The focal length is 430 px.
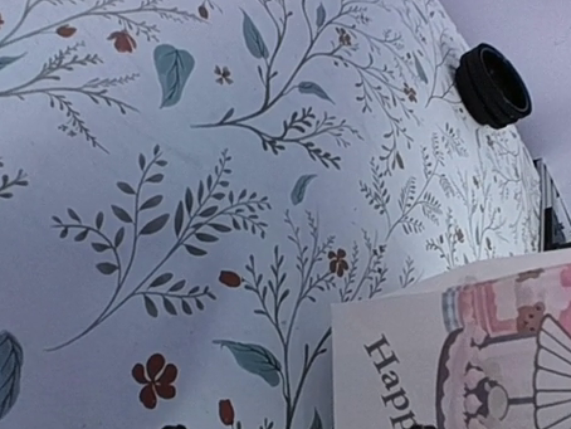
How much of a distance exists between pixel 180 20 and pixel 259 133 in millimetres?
66

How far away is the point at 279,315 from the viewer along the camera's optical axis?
168mm

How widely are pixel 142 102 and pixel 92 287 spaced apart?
2.89 inches

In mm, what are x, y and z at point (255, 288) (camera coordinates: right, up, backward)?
(-12, -29, -165)

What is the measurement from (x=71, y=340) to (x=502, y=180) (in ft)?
1.39

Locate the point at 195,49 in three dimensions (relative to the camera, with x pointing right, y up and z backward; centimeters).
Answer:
(-4.1, 7.5, -18.2)

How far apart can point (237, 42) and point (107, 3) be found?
0.223ft

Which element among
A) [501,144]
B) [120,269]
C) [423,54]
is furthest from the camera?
[501,144]

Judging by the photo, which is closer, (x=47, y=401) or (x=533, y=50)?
(x=47, y=401)

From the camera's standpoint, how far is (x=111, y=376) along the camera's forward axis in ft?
0.39

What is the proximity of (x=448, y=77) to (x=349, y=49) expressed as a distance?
0.17 m

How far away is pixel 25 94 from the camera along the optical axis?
0.12 metres

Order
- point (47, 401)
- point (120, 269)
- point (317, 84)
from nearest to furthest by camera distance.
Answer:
point (47, 401), point (120, 269), point (317, 84)

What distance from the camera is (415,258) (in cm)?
24.9

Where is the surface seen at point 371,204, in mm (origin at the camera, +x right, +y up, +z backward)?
(48, 6, -234)

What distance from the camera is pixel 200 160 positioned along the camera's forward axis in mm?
166

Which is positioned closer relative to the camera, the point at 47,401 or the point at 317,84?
the point at 47,401

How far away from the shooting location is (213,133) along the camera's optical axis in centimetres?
17.5

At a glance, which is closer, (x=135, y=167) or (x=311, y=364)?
(x=135, y=167)

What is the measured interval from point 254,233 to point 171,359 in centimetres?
6.2

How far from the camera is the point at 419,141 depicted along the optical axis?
300 mm

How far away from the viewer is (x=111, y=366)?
4.68 inches

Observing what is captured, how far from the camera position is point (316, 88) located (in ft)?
0.77
